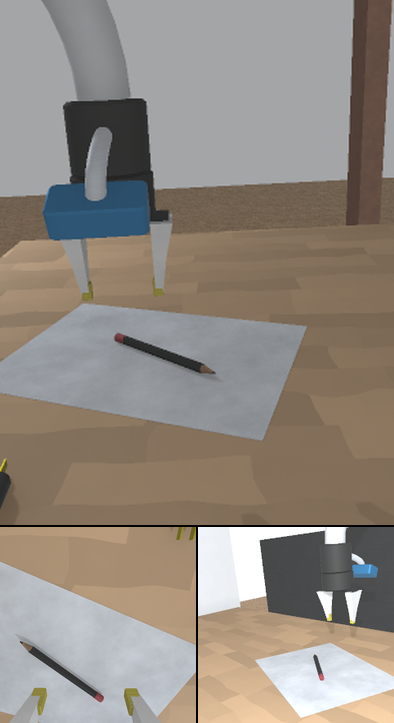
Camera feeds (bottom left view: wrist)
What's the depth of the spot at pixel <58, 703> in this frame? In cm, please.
25 cm
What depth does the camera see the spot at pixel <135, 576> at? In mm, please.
184 mm
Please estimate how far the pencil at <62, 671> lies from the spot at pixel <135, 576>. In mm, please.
149 mm
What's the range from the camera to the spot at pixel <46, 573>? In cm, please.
17 cm
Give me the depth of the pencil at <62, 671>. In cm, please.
22 cm
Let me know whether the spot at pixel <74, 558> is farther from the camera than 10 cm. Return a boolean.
true
